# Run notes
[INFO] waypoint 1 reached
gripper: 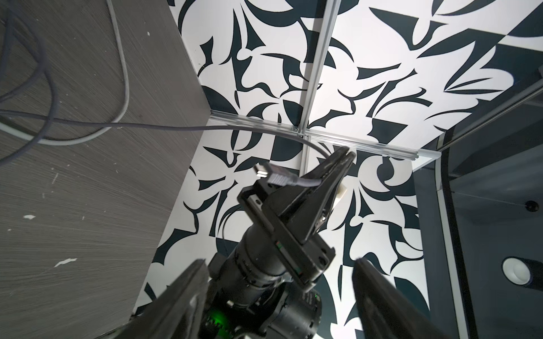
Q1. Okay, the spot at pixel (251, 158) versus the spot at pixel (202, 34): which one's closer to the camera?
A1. That would be the spot at pixel (202, 34).

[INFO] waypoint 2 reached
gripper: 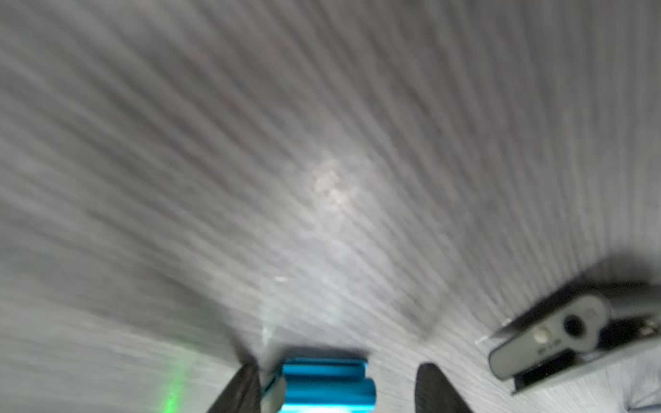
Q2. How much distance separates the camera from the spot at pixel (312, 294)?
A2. Looks like 66 mm.

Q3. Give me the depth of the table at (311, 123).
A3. I'd estimate 38 mm.

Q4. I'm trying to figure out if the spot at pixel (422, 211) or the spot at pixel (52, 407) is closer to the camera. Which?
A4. The spot at pixel (422, 211) is the nearer one.

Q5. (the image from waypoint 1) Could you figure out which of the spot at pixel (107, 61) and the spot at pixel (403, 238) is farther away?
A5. It would be the spot at pixel (403, 238).

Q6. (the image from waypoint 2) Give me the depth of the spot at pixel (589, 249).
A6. The depth is 67 mm.

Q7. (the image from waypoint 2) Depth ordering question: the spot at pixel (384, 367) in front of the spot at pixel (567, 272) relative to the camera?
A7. No.

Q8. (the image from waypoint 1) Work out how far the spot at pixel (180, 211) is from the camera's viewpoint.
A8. 741 mm from the camera.

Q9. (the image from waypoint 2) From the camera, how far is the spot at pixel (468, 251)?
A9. Depth: 62 mm.

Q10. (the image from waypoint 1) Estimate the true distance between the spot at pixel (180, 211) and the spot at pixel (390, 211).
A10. It comes to 836 mm.

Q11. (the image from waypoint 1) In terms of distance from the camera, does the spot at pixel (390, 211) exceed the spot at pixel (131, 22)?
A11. Yes.

